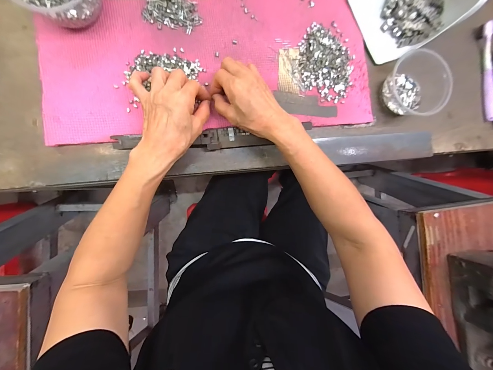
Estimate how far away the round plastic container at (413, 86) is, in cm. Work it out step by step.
Endpoints: (383, 83), (453, 83)
Physical span ≈ 12.1 cm
Span in the image = 453 − 383 = 70 px
Focal length ≈ 210 px
Distance = focal length × physical span ÷ span in the image = 210 × 12.1 ÷ 70 = 36.3 cm
